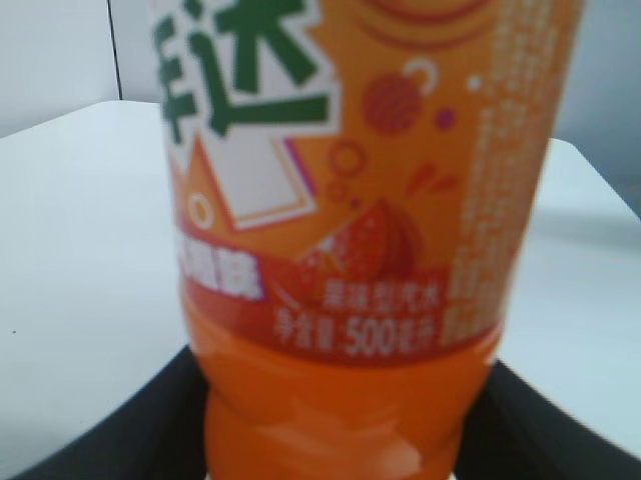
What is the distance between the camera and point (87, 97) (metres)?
0.579 metres
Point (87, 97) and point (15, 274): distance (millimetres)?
391 millimetres
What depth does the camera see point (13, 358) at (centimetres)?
19.9 centimetres
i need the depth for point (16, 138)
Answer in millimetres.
421 millimetres
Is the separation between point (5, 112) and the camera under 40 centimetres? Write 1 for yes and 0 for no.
0
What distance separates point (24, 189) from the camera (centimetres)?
33.7 centimetres
